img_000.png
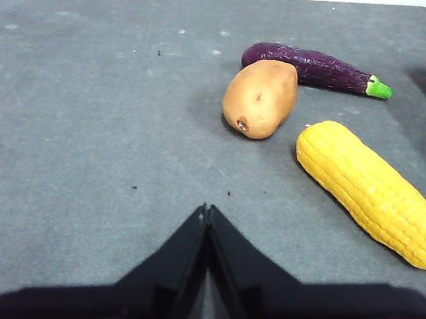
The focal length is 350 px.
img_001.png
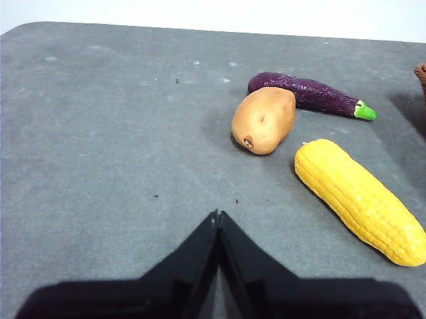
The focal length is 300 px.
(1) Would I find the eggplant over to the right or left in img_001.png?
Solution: Right.
